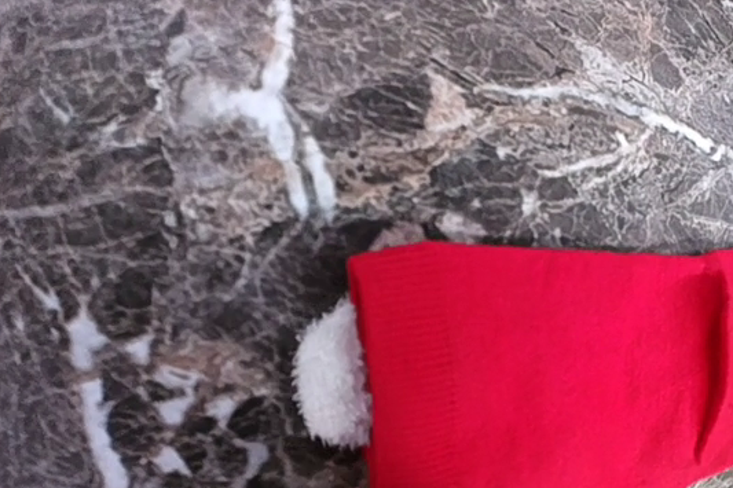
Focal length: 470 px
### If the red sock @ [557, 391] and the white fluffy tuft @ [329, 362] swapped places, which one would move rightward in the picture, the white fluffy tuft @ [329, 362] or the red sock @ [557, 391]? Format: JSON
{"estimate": "the white fluffy tuft"}

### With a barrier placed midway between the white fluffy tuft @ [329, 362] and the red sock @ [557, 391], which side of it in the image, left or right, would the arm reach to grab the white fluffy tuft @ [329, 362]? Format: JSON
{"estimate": "left"}

